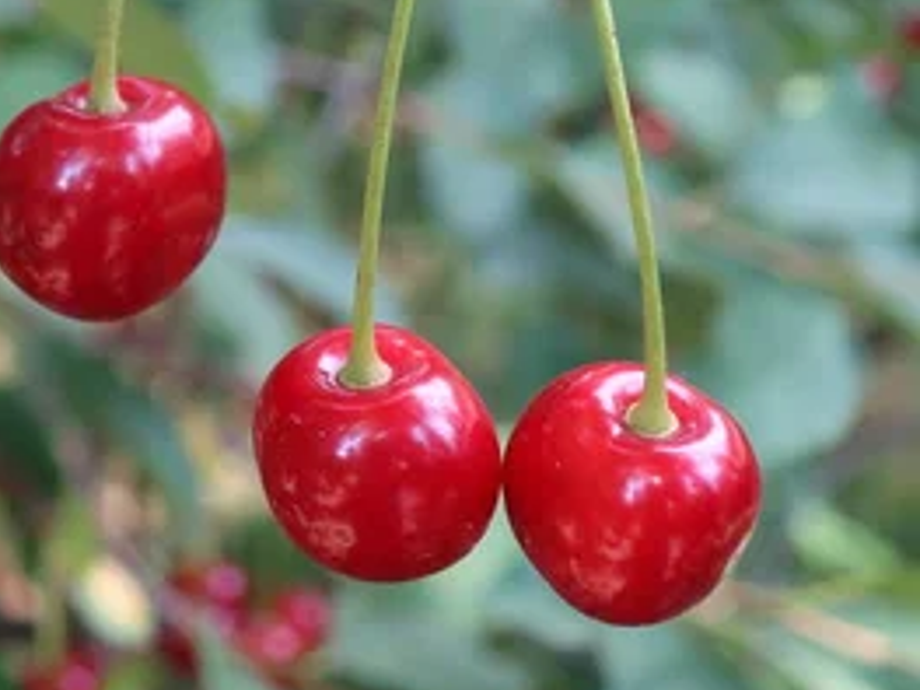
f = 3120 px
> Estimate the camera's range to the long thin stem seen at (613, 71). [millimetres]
208 millimetres
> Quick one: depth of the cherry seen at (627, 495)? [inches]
8.2 inches
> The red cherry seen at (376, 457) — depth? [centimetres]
21.0 centimetres
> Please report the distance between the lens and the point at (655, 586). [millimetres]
210 millimetres
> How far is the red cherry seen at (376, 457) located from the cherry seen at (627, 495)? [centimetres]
1.7 centimetres
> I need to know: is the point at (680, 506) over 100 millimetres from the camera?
yep
